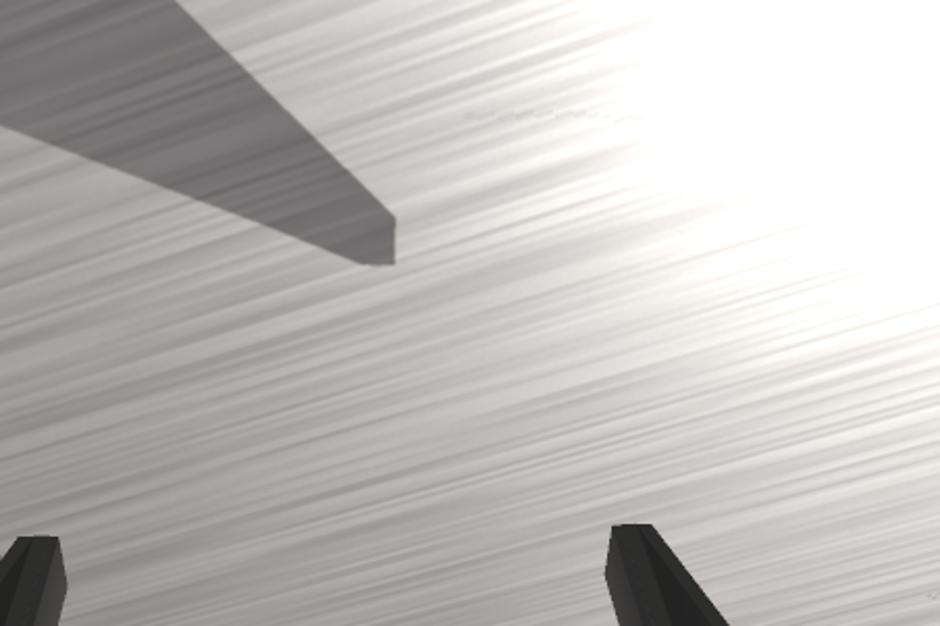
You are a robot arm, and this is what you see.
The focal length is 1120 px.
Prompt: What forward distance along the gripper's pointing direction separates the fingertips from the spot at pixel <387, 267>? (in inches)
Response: 1.8 in

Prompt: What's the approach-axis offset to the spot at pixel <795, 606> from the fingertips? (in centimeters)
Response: 4.4 cm

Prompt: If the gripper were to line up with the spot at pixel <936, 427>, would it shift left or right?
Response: right

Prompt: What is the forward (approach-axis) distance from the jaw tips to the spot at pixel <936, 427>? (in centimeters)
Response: 4.4 cm

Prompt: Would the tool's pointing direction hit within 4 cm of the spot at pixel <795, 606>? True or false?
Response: false

